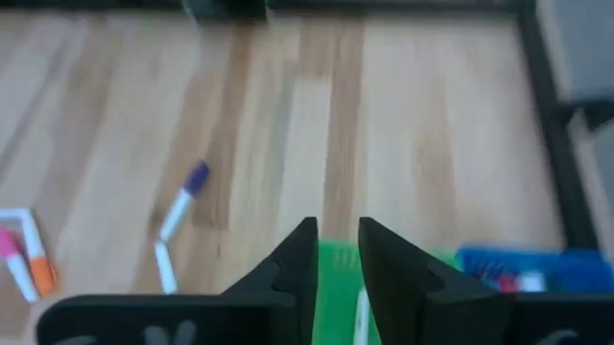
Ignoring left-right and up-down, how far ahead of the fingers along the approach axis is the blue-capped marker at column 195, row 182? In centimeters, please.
19.6 centimeters
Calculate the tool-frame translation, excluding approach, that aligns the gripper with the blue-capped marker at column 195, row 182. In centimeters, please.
left: 12.5 centimeters / down: 6.3 centimeters
